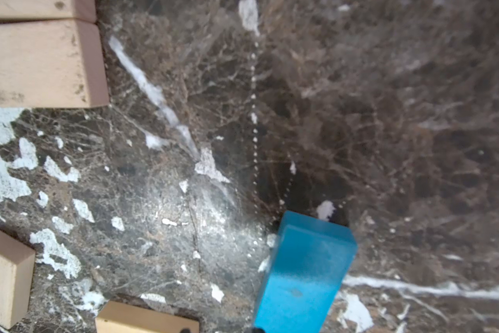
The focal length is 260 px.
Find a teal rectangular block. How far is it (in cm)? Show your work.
Location: (316, 246)
Endpoints: (268, 271), (336, 292)
Span in the image = sqrt((336 - 268)**2 + (292 - 271)**2) = 71 px
Real span ~ 3.0 cm
Depth = focal length * real span / span in the image = 260 * 3.0 / 71 = 11.0 cm
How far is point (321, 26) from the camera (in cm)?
9.3
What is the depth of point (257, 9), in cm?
9.5
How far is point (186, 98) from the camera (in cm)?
11.2
